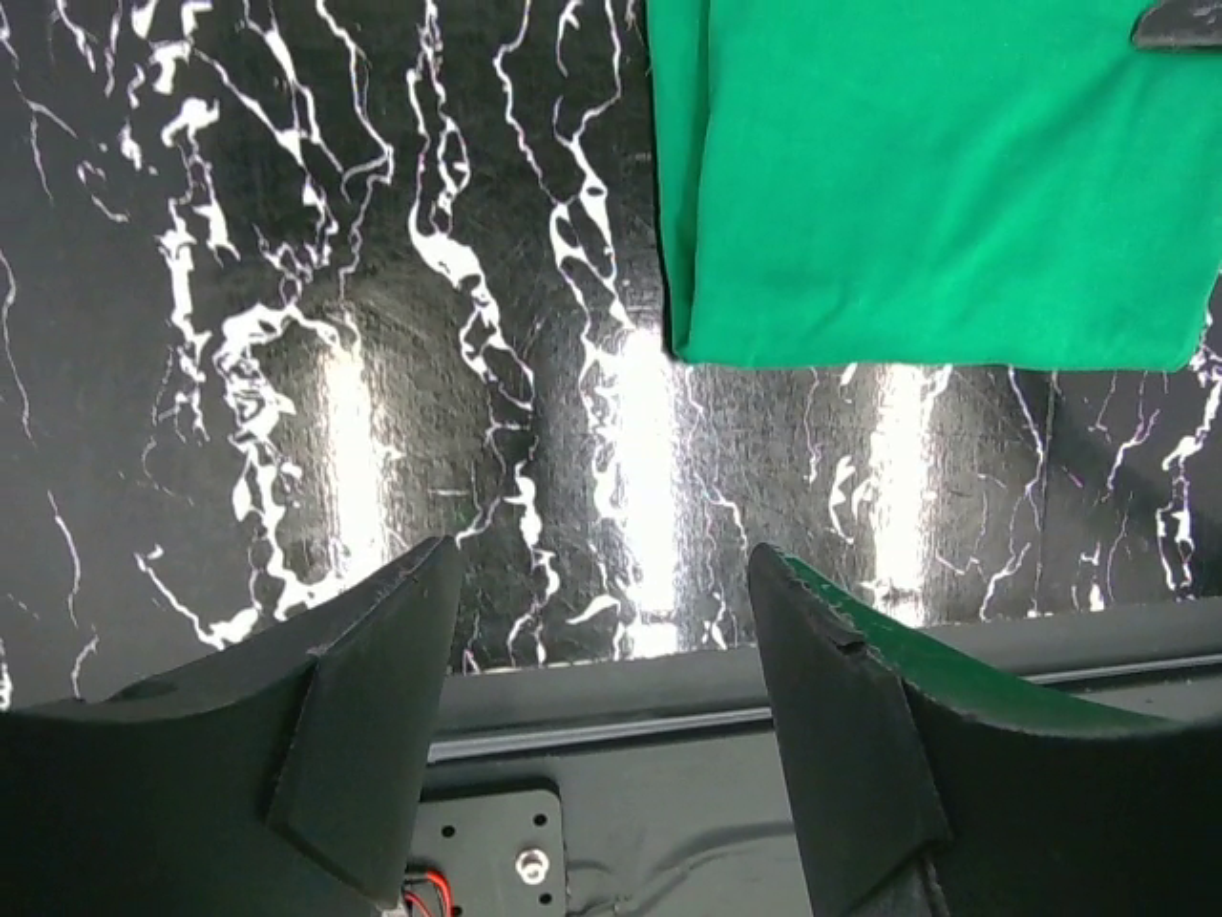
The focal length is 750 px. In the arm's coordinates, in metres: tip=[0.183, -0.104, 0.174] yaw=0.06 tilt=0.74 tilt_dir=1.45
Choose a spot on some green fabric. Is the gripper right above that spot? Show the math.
Green fabric: at (930, 180)
Spot straight below the gripper: (546, 457)
Error right in the picture ~ 0.159 m
Error up in the picture ~ 0.116 m
Picture right, in the arm's axes = (cos(yaw), sin(yaw)) = (cos(0.06), sin(0.06)) = (0.998, 0.060)
Picture up, in the arm's axes = (-sin(yaw), cos(yaw)) = (-0.060, 0.998)
Move = error right * picture right + error up * picture up = 0.159 * (0.998, 0.060) + 0.116 * (-0.060, 0.998) = (0.152, 0.125) m
Target = tip + move = (0.183, -0.104) + (0.152, 0.125) = (0.335, 0.021) m
Distance to move = sqrt(0.152**2 + 0.125**2) = 0.197 m
Lined up (within 0.02 m)? 0.197 >= 0.02, so no
